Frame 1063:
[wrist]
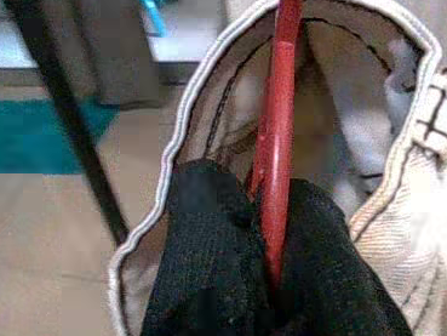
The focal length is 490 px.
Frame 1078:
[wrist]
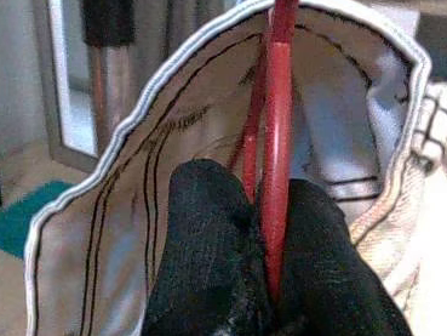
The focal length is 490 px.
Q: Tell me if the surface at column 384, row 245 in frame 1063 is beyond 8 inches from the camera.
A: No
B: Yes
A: A
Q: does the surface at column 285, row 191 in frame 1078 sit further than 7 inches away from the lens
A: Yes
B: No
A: B
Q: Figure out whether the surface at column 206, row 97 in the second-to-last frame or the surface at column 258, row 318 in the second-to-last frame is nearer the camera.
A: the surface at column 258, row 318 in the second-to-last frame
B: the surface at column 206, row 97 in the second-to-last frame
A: A
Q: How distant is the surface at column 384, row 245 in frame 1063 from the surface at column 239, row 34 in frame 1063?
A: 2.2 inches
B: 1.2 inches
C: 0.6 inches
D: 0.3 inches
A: A
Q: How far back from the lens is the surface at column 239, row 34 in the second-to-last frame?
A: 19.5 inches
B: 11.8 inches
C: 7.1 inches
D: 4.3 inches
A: D
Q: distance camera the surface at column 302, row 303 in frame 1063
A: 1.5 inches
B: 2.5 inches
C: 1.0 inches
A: B
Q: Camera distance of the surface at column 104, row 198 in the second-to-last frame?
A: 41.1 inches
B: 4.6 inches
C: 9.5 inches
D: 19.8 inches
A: D
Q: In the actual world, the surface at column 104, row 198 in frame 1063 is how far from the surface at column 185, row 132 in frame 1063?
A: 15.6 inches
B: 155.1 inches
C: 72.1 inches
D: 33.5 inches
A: A
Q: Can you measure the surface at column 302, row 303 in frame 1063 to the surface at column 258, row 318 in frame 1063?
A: 0.2 inches
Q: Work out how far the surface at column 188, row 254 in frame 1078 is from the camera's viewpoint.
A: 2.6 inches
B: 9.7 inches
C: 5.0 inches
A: A
